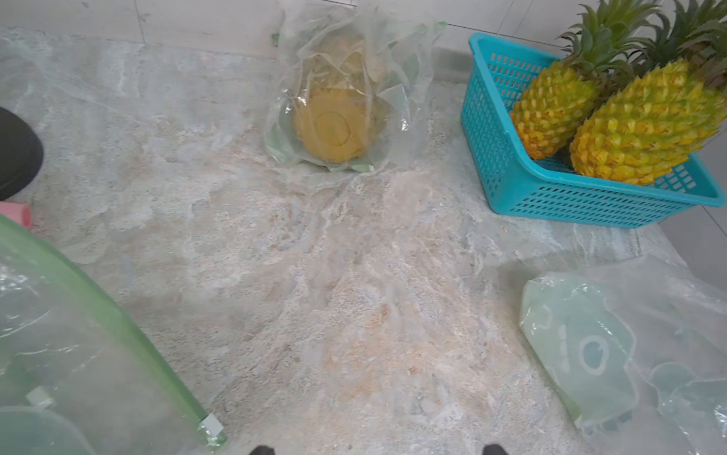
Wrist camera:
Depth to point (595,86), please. The depth is 46.6 cm.
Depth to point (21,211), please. The depth is 29.5 cm.
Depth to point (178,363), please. The depth is 27.3 cm.
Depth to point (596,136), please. The depth is 43.8 cm.
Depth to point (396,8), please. The depth is 54.4 cm.
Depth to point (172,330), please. The depth is 28.5 cm.
